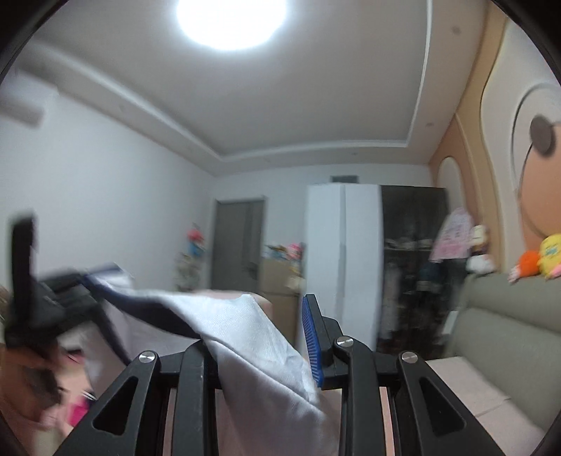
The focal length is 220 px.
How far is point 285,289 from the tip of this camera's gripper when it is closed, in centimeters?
207.0

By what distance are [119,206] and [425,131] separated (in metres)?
3.166

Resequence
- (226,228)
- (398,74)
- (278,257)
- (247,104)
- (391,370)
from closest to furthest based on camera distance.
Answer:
(391,370), (398,74), (247,104), (278,257), (226,228)

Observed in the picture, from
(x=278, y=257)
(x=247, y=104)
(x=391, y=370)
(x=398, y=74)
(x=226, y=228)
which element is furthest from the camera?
(x=226, y=228)

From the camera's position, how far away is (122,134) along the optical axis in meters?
1.662

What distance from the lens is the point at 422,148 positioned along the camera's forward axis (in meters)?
1.898

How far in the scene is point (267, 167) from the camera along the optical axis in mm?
2898

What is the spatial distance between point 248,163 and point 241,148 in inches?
10.25

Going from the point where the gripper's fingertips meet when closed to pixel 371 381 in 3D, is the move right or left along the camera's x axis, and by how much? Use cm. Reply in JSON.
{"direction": "right", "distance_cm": 3.2}

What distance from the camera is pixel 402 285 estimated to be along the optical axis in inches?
69.68

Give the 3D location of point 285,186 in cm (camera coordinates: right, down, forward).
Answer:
(6.5, -72.1, 277.0)

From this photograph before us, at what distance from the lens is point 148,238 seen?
2.121m

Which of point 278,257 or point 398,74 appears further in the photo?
point 278,257

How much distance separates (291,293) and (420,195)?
5.362 feet

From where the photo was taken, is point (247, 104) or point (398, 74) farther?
point (247, 104)

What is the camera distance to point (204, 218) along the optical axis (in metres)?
3.038

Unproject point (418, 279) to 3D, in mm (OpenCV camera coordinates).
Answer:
(1297, 349, 1723)

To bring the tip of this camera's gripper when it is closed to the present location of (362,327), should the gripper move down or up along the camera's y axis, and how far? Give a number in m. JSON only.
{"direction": "down", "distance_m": 0.751}

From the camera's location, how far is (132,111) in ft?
4.973

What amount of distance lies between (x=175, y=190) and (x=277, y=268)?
1.627 metres

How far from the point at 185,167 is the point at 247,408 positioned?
3047 mm

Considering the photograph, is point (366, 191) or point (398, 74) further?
point (366, 191)

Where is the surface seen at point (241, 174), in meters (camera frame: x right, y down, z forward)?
(-0.567, -0.987, 3.033)

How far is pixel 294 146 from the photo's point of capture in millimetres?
2463

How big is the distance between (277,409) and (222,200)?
3191mm

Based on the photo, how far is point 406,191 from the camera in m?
1.851

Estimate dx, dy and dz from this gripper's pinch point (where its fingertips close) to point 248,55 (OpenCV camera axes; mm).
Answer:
(-244, -1439, 1049)
